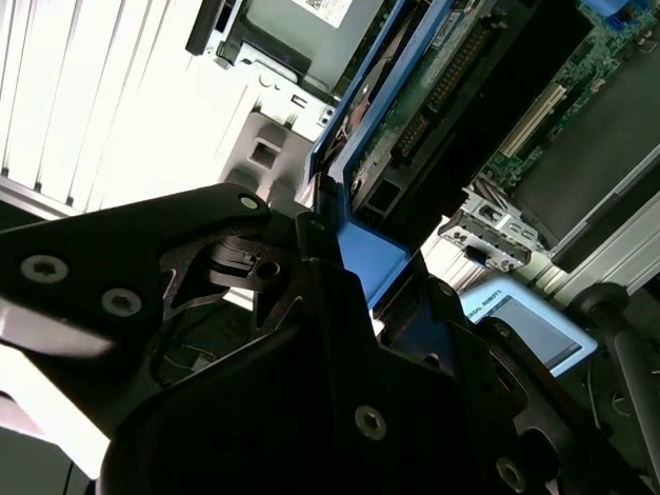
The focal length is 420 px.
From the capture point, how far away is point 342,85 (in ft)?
0.994

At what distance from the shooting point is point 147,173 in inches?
20.14

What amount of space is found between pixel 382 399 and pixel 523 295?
547 millimetres

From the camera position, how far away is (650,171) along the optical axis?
1.044 ft

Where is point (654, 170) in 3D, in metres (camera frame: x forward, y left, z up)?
(0.317, -0.250, 0.060)

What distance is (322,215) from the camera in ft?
0.448

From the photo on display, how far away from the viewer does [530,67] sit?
0.110 m

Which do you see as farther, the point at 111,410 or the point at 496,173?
the point at 496,173

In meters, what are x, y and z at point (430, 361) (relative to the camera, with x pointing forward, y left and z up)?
(0.106, -0.026, -0.029)

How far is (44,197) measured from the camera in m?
0.528

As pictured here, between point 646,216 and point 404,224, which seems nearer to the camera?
point 404,224

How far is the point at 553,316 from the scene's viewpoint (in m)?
0.575

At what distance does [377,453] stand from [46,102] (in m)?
0.559

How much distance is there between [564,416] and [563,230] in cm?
30.7

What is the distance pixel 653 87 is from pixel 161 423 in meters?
0.458

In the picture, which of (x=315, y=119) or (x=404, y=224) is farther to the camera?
(x=315, y=119)

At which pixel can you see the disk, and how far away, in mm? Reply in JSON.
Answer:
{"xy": [446, 76], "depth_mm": 118}

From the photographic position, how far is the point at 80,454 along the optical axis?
66 mm
